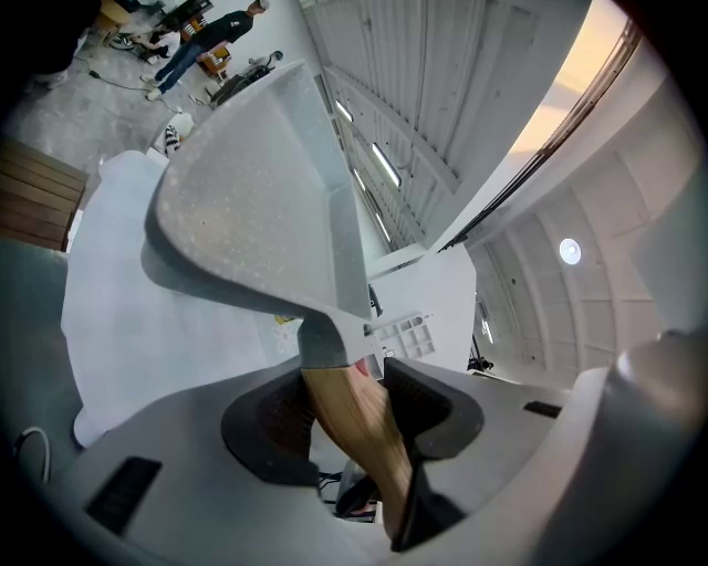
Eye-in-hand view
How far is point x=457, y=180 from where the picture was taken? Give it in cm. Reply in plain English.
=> Seen from the camera, point x=457, y=180 lies at a depth of 168cm.
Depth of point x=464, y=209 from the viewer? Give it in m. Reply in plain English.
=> Seen from the camera, point x=464, y=209 lies at a depth of 1.54m.
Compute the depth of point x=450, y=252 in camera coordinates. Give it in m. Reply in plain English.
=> Point x=450, y=252 has a depth from the camera of 3.93m.
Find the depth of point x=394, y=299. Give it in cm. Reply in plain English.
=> The camera sees point x=394, y=299 at a depth of 390cm.
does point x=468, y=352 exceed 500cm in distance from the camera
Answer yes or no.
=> no
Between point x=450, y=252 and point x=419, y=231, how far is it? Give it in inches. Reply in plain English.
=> Going straight from point x=419, y=231 to point x=450, y=252 covers 44in.
